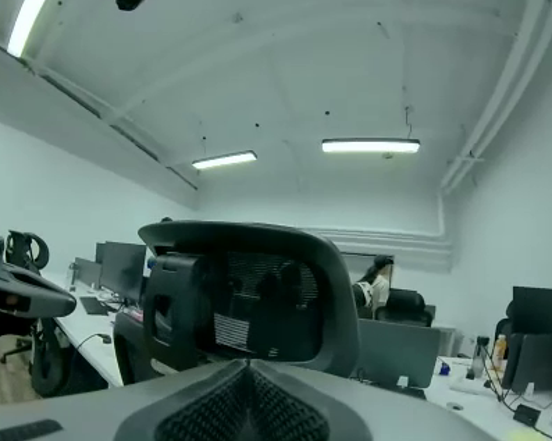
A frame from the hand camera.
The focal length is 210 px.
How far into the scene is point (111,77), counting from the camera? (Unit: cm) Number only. 224.9
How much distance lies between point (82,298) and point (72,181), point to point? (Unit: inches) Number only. 103.9
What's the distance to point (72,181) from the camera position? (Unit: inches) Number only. 97.2
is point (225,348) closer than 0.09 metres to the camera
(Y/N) N
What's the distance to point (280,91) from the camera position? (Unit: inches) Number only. 105.5
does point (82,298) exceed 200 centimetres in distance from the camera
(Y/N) N
